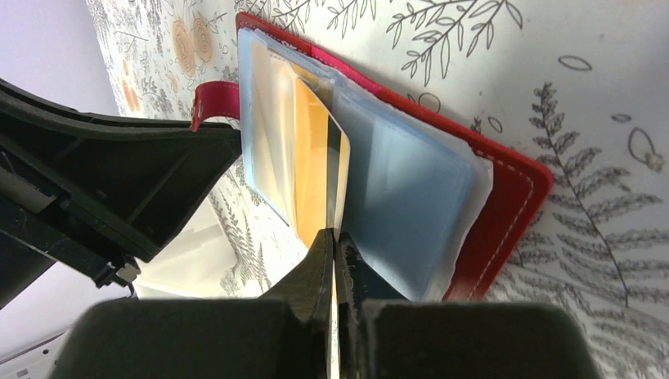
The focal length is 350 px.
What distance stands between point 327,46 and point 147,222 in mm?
126

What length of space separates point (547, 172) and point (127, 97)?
1.776ft

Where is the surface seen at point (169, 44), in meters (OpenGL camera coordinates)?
(-0.129, 0.114, -0.279)

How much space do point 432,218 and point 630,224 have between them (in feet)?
0.152

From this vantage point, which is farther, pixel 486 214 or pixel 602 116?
pixel 486 214

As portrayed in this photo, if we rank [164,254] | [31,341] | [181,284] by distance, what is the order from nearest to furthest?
1. [164,254]
2. [181,284]
3. [31,341]

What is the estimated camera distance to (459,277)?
4.52 inches

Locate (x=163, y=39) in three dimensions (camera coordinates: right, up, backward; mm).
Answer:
(-140, 122, -289)

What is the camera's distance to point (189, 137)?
188mm

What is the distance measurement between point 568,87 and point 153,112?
40.8cm

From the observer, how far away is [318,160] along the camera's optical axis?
13.9 cm

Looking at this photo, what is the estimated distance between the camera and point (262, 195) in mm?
202

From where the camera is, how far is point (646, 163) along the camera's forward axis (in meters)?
0.072

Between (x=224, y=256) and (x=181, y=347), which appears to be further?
(x=224, y=256)

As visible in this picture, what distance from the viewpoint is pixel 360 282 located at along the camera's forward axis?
0.289ft

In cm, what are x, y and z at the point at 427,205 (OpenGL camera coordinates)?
(2.8, -0.5, -10.5)

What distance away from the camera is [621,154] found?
75 millimetres

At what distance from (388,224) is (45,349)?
0.892 metres

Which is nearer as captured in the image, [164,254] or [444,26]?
[444,26]

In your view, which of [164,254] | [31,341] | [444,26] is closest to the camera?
[444,26]

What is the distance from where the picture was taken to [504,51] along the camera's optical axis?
0.087 meters

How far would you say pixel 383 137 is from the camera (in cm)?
11.1
